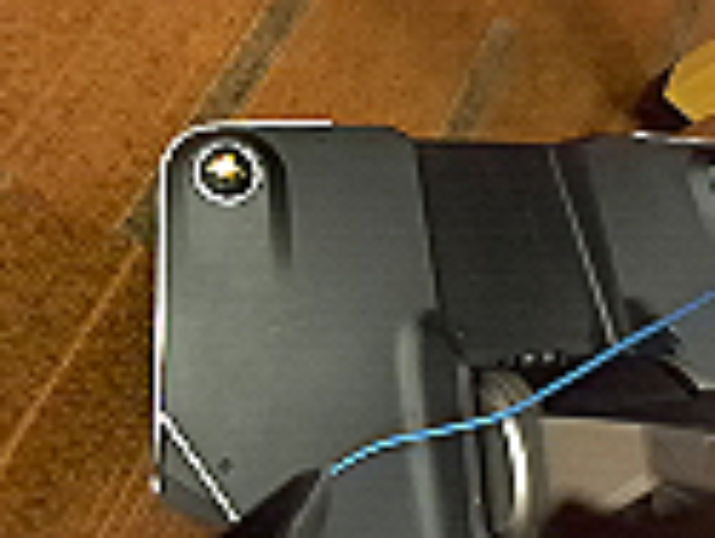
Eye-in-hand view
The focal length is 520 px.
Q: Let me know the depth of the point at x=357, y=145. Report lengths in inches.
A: Maybe 19.0 inches.
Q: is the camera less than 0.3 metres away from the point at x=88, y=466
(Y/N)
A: N
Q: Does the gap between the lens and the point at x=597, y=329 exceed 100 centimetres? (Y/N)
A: N
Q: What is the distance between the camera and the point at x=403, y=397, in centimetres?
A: Estimated at 40.9 centimetres.
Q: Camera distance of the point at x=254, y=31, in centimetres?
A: Maybe 78.9 centimetres.
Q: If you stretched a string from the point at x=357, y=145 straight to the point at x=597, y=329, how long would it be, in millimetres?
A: That's roughly 297 millimetres.
